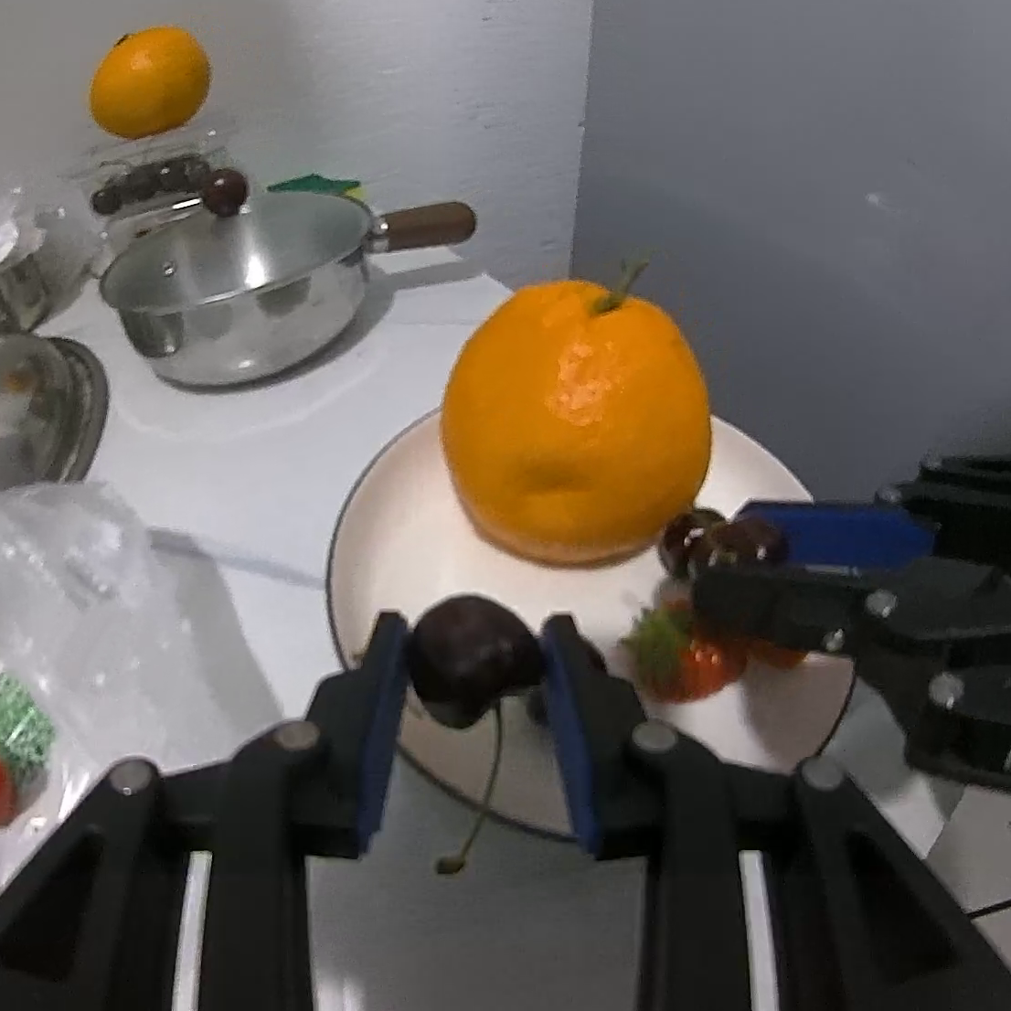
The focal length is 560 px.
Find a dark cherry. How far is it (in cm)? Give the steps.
Pixel: (680, 534)
Edges: (664, 569), (706, 508)
Size in pixels = √((706 - 664)² + (569 - 508)²) = 74 px
Physical size ≈ 2.7 cm
Depth = focal length × physical size / size in pixels = 560 × 2.7 / 74 = 20.4 cm
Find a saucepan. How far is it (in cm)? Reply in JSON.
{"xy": [233, 299], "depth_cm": 23.8}
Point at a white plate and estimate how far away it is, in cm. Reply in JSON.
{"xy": [406, 547], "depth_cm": 20.2}
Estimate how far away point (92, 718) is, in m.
0.104
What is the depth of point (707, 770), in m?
0.069
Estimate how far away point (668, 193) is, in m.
0.385
